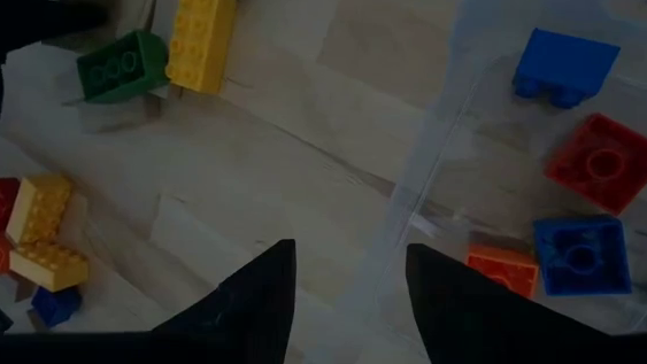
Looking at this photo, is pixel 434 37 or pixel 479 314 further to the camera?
pixel 434 37

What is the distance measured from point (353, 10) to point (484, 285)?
0.619 ft

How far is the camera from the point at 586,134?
16.4 centimetres

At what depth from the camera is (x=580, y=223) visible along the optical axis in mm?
162

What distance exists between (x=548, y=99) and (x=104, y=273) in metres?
0.368

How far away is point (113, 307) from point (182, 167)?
0.530 ft

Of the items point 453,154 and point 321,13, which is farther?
point 321,13

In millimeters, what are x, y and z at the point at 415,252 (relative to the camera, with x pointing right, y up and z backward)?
(25, -19, -101)

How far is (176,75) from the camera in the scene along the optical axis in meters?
0.249

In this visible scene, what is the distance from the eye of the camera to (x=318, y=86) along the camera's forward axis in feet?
0.765

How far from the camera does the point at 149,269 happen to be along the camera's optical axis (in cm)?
31.1

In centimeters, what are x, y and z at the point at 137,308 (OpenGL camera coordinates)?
(-16.4, -11.1, -32.3)

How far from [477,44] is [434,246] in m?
0.112

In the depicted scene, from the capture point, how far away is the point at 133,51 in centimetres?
24.7

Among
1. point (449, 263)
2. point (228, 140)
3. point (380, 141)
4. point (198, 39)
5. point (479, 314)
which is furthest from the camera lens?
point (228, 140)

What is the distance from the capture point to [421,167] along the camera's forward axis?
214 mm

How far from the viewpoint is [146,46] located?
9.52 inches

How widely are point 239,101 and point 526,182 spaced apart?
18.4 cm

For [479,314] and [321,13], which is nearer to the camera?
[479,314]

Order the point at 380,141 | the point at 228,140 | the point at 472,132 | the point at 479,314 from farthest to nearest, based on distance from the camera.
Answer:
the point at 228,140, the point at 380,141, the point at 472,132, the point at 479,314

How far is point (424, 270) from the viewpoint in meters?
0.092

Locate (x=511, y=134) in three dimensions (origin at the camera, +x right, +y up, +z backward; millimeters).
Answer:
(98, 24, -194)
